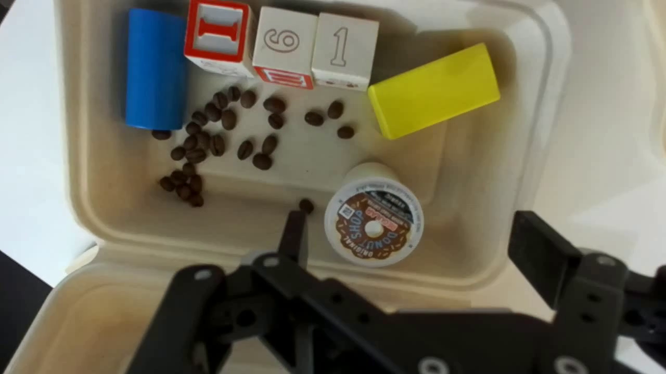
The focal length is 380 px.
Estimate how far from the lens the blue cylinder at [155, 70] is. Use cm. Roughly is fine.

approx. 20 centimeters

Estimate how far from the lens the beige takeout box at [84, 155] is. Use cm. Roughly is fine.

approx. 20 centimeters

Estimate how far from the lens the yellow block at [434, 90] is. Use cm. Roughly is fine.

approx. 19 centimeters

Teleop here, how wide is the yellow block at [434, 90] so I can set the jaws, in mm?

approx. 30 millimeters

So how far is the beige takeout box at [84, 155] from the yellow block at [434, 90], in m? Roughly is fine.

approx. 0.18 meters

